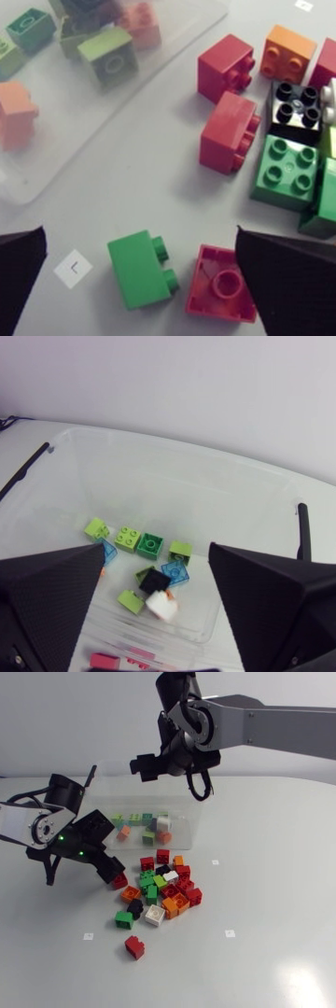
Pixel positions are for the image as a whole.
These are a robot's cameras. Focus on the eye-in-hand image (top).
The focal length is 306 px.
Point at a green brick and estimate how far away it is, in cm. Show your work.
Position in the image: (142, 269)
Edge pixels: (116, 277), (164, 262)
Size in pixels = √((164 - 116)² + (277 - 262)²) = 50 px
True size ≈ 2.1 cm
Depth = focal length × true size / size in pixels = 306 × 2.1 / 50 = 12.9 cm
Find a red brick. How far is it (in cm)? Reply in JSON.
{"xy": [220, 285], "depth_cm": 12.7}
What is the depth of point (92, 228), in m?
0.166
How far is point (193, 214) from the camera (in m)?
0.162
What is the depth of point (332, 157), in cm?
13.0
